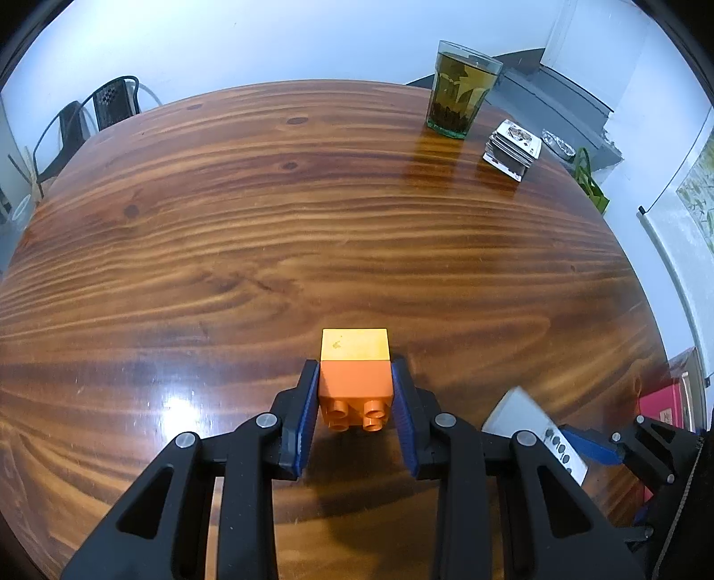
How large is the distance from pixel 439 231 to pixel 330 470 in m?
0.194

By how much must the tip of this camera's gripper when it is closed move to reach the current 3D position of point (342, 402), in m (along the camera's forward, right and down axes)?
(-0.018, -0.004, 0.010)

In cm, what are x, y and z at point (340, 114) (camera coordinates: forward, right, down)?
(31.1, -1.6, -25.0)

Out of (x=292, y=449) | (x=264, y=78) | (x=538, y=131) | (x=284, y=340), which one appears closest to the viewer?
(x=292, y=449)

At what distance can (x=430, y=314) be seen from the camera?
0.178 metres

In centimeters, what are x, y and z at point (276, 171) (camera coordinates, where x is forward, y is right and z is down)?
(23.6, -7.3, -12.2)

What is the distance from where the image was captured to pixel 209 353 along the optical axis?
0.149 m

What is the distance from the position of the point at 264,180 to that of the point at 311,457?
227 mm

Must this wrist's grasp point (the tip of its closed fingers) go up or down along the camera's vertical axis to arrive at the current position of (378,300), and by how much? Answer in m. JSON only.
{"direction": "up", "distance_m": 0.033}

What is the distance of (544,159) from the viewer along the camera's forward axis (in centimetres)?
35.4

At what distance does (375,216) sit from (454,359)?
128 mm

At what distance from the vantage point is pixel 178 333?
15.3 cm

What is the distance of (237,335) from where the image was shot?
157 mm

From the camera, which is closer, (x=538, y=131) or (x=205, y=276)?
(x=205, y=276)

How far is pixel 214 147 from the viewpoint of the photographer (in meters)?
0.255

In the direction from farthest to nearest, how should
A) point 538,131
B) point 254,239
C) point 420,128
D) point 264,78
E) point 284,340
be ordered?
point 264,78, point 538,131, point 420,128, point 254,239, point 284,340

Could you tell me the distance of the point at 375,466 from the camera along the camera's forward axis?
0.423 ft

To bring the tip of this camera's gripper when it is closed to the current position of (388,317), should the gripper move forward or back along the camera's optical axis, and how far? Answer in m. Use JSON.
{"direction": "forward", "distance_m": 0.043}

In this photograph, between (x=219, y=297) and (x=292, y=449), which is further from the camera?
(x=219, y=297)

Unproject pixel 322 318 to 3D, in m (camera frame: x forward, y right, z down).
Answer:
(0.169, -0.018, 0.012)

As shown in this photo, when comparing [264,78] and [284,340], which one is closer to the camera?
[284,340]

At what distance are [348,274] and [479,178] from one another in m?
0.212

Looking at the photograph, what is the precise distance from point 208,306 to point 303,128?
0.807ft

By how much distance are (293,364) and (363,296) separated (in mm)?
62

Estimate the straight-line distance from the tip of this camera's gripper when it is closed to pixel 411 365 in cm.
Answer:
4.7

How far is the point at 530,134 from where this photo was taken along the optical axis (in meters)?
0.290

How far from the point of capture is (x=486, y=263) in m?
0.206
